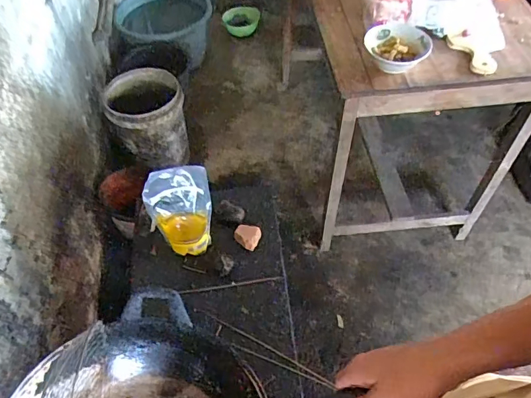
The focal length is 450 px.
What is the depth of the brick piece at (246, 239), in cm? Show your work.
Opposite edges: (233, 237), (261, 237)
Real span ≈ 7.2 cm
Span in the image = 261 - 233 = 28 px
Depth = focal length × real span / span in the image = 450 × 7.2 / 28 = 115.7 cm
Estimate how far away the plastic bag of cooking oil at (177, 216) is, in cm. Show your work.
Opposite edges: (184, 165), (184, 256)
Real span ≈ 22.0 cm
Span in the image = 256 - 165 = 91 px
Depth = focal length × real span / span in the image = 450 × 22.0 / 91 = 108.8 cm
